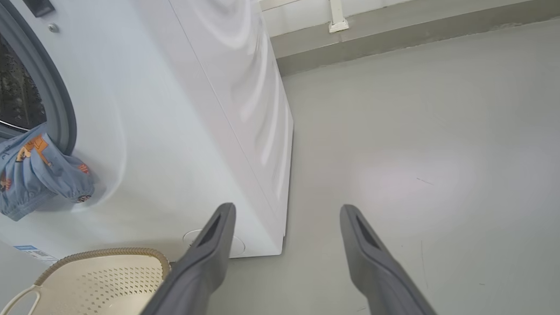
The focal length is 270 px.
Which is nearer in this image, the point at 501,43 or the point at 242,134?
the point at 242,134

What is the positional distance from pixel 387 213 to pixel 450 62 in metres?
0.564

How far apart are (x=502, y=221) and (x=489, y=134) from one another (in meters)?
0.213

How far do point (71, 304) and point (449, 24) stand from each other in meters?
1.217

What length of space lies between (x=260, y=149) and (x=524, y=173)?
0.459 meters

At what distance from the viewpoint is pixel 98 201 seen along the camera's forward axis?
389 millimetres

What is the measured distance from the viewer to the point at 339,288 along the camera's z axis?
40.8cm

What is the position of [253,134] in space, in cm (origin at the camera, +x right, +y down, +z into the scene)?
(-4.0, -3.4, 40.8)

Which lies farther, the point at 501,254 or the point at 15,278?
the point at 15,278

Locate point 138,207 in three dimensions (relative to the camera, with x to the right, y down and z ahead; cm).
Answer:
(-21.0, 7.4, 39.0)

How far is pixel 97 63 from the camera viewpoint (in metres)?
0.247

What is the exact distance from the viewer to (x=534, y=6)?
30.96 inches

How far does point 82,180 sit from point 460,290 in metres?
0.538

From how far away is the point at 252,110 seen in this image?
0.417m

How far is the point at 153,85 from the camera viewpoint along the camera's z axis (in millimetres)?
249

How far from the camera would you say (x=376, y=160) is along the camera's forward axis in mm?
579

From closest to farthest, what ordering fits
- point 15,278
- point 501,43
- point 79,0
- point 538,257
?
point 79,0, point 538,257, point 15,278, point 501,43

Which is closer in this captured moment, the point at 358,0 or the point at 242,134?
the point at 242,134

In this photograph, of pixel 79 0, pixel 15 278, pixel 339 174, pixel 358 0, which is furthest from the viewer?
pixel 358 0

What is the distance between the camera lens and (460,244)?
40.0cm

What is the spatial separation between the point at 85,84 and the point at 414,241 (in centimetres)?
49.4

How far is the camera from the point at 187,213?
390 millimetres

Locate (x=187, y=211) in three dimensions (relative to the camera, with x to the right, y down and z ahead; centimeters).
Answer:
(-13.4, 7.9, 38.5)
